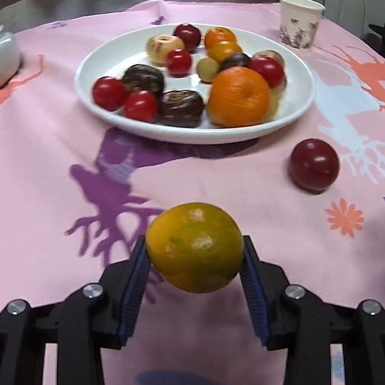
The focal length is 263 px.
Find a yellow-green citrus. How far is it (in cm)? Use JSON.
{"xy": [194, 247], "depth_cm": 9.3}
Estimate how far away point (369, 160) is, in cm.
21.4
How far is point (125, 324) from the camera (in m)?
0.069
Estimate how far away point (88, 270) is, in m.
0.147
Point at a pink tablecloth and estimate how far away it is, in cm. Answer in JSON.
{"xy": [21, 202], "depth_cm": 17.5}
